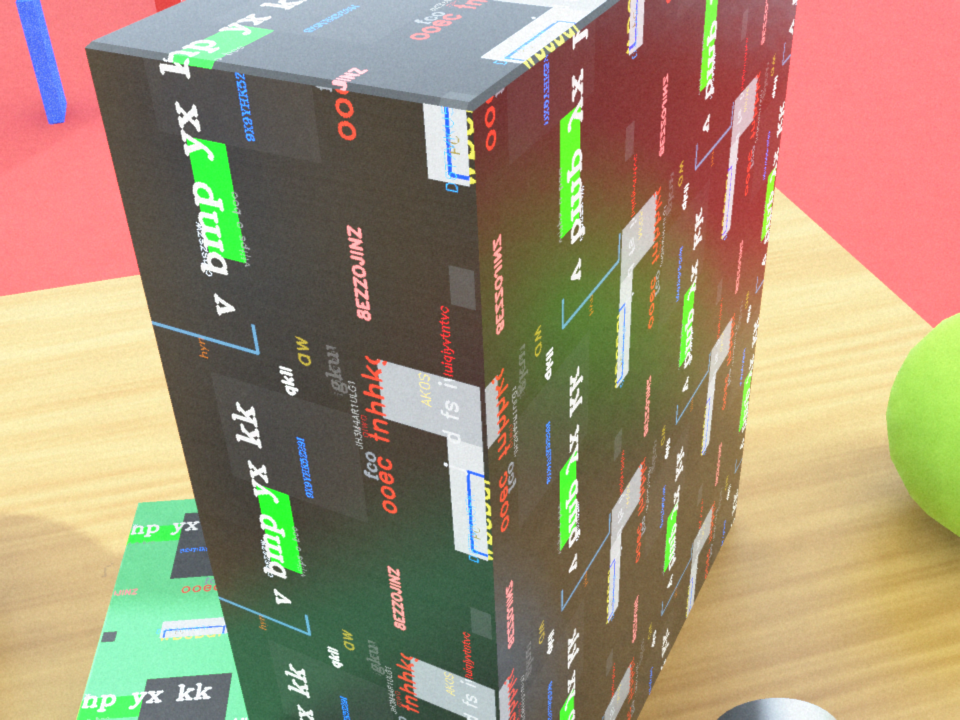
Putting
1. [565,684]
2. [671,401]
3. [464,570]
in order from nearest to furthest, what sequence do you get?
[464,570], [565,684], [671,401]

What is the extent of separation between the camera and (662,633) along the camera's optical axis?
0.305 metres

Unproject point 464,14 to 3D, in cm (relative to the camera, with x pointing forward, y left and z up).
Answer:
(16.2, 0.2, 5.0)

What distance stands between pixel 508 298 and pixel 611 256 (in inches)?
1.61

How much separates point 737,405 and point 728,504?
0.041 metres

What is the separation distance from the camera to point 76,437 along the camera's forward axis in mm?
416

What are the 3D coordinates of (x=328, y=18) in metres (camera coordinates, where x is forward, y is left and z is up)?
(0.163, 0.022, 0.050)

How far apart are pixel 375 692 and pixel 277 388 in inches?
2.71

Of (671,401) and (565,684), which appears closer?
(565,684)

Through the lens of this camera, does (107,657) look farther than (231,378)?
Yes

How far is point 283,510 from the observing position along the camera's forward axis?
0.640ft

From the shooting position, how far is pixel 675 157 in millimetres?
211

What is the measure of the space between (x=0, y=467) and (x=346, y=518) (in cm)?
26.3

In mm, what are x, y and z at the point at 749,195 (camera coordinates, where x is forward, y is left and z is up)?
(273, -66, 40)

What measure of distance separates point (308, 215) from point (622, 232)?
0.204 feet

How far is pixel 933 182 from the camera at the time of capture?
212.6 centimetres

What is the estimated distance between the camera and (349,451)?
178 mm

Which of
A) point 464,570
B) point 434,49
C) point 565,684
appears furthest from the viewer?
point 565,684

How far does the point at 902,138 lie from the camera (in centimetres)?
229.8

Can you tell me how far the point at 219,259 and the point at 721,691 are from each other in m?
0.206

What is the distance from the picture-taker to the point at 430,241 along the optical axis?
14.7 cm

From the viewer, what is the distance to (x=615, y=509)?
23.2 cm
